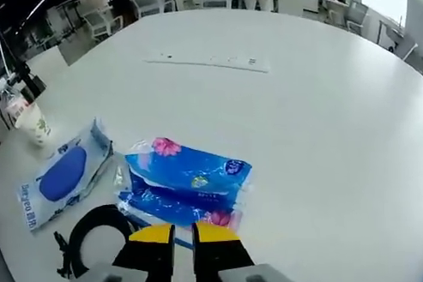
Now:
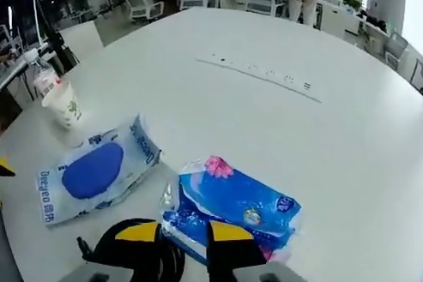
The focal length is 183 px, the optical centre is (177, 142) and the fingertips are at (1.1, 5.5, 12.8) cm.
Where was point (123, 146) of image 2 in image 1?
[85, 147]
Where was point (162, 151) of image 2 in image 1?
[113, 142]
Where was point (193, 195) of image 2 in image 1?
[140, 171]
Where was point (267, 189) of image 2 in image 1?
[214, 156]
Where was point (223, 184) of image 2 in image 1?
[171, 160]
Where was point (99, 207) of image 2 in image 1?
[69, 202]
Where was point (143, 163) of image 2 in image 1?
[101, 156]
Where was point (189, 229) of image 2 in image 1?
[144, 205]
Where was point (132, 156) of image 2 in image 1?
[93, 154]
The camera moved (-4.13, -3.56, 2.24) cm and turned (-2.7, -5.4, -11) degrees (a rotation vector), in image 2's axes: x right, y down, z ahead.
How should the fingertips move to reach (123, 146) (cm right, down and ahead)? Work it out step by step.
In image 1: (85, 147)
Lens distortion: large, but it mostly cancels out here
Corrected for the turn = (85, 147) rotated by (2.7, 5.4, 11) degrees = (107, 123)
Parallax in y = 123 - 146 = -23 px
Pixels from centre = 123 - 142 = -19 px
Depth = (focal length * move down - pixels from centre * move ahead) / parallax = (183 * (-3.56) - (-19) * 2.24) / (-23) = (-651.48 - (-42.56)) / (-23) = -608.92 / (-23) = 26.5 cm
Right of the camera ≈ -8.2 cm
Down from the camera ≈ 0.5 cm
From the fingertips = (right, down, depth) - fingertips = (-8.2, 0.5, 26.5) - (1.1, 5.5, 12.8) = (-9.3, -5.0, 13.7) cm
Between the fingers? no
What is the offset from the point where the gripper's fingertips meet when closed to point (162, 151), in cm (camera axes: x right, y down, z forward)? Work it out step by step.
In image 1: (113, 142)
Lens distortion: too large to triangulate
Depth by eye ≈ 24.9 cm
Right of the camera ≈ -2.2 cm
Down from the camera ≈ 1.3 cm
From the fingertips = (right, down, depth) - fingertips = (-2.2, 1.3, 24.9) - (1.1, 5.5, 12.8) = (-3.3, -4.2, 12.1) cm
Between the fingers? no
